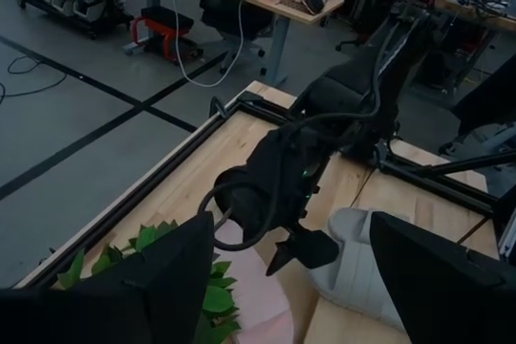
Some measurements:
The horizontal direction the green plant at <218, 295> must move in the image to reach the grey slide at <347, 280> is right.
Direction to move the gripper sideways, toward the pink slide at <265, 319>: left.
Gripper direction (vertical, image) to get away from the pink slide at <265, 319>: up.
The vertical direction in the image that takes the gripper toward the green plant at <218, 295> is down.
